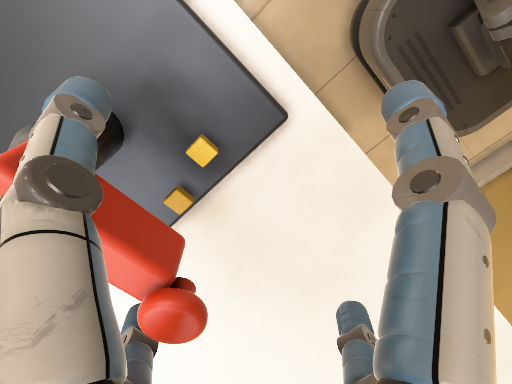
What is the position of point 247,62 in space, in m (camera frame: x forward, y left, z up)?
(0.143, 0.004, 0.062)

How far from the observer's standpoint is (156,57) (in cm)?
13.4

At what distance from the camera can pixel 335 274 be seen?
0.212m

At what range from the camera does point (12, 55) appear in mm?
133

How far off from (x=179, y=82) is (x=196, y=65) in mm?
11

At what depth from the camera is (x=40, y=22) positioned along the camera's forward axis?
4.99 inches

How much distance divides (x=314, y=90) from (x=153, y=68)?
936mm

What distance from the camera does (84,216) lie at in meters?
0.057

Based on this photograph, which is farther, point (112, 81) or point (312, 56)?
point (312, 56)

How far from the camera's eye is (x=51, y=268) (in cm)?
4.7

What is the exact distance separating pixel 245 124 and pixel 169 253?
0.072 meters

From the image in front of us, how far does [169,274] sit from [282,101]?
98mm

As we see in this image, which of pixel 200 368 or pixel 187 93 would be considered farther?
pixel 200 368

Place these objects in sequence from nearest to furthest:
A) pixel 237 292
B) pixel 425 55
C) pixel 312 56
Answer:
pixel 237 292 → pixel 425 55 → pixel 312 56

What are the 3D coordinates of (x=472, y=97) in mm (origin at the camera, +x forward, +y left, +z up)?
(776, -560, 244)

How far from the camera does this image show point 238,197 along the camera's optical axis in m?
0.180

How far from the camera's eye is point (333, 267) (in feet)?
0.685

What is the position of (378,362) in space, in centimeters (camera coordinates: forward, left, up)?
(4.6, -1.9, -2.6)

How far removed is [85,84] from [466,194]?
101mm

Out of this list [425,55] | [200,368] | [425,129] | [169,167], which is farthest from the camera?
[425,55]

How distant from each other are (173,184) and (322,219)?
9.3 cm

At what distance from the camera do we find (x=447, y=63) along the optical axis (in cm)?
73.5

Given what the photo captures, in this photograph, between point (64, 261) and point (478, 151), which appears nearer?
point (64, 261)
